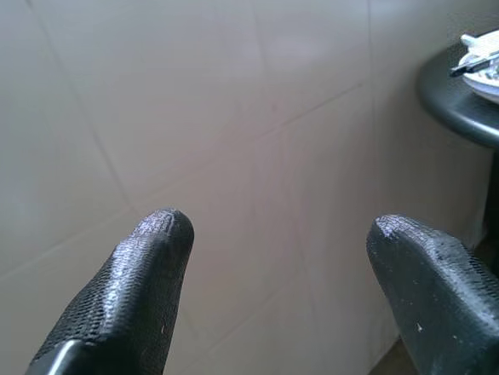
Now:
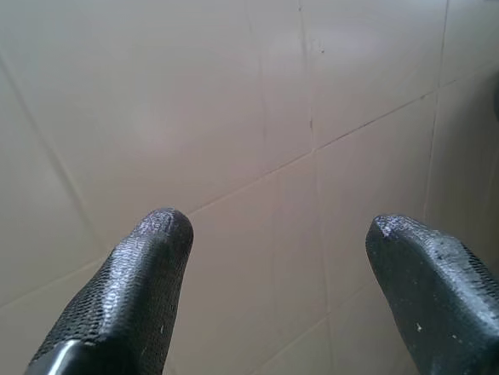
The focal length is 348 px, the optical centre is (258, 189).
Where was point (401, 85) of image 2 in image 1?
[343, 77]
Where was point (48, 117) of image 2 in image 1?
[88, 115]
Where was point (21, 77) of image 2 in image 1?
[71, 88]
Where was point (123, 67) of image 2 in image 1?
[137, 77]
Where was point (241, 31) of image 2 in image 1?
[217, 45]
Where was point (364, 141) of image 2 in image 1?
[319, 124]
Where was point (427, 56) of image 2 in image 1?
[360, 53]
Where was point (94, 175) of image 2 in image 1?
[120, 157]
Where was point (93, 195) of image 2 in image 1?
[119, 173]
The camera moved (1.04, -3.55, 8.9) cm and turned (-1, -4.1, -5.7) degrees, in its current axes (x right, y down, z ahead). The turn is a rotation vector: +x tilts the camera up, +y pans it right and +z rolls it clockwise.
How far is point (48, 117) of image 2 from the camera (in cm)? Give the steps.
In image 1: (88, 115)
Lens distortion: small
Corrected for the turn = (88, 115) rotated by (1, 4.1, 5.7) degrees = (125, 96)
Disparity in x = 125 - 48 = 77 px
Pixels from centre = 125 - 258 = -133 px
Depth = (focal length * move right - pixels from centre * move ahead) / disparity = (348 * 1.04 - (-133) * 8.9) / 77 = (361.92 - (-1183.7)) / 77 = 1545.62 / 77 = 20.1 cm
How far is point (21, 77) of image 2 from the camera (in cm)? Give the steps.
In image 1: (71, 88)
Lens distortion: small
Corrected for the turn = (71, 88) rotated by (1, 4.1, 5.7) degrees = (112, 69)
Disparity in x = 112 - 21 = 91 px
Pixels from centre = 112 - 258 = -146 px
Depth = (focal length * move right - pixels from centre * move ahead) / disparity = (348 * 1.04 - (-146) * 8.9) / 91 = (361.92 - (-1299.4)) / 91 = 1661.32 / 91 = 18.3 cm
